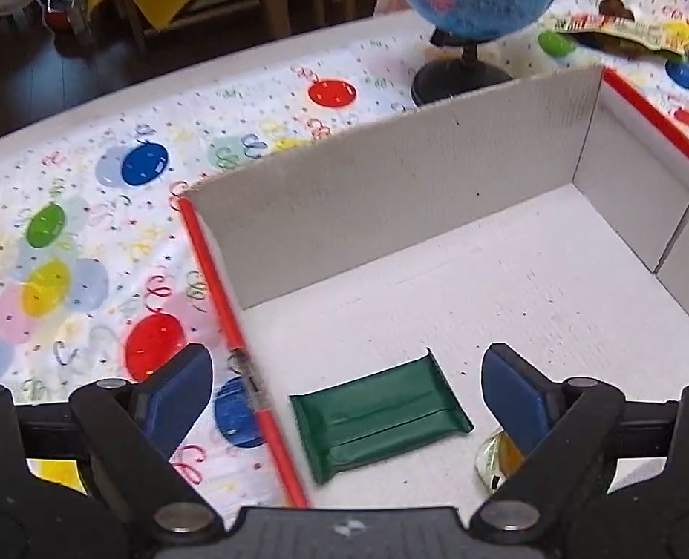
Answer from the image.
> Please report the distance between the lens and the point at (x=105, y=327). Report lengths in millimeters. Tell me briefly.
Around 346 mm.
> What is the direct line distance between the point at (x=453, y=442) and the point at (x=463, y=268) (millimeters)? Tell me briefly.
Best guess: 120 mm.
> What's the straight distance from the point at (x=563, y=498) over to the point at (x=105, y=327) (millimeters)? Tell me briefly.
Estimated: 337 mm.
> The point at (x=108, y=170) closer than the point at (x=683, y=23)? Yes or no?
Yes
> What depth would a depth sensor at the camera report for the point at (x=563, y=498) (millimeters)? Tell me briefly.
That's 66 mm.
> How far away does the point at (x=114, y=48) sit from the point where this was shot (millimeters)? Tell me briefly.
Roughly 1968 mm from the viewpoint.
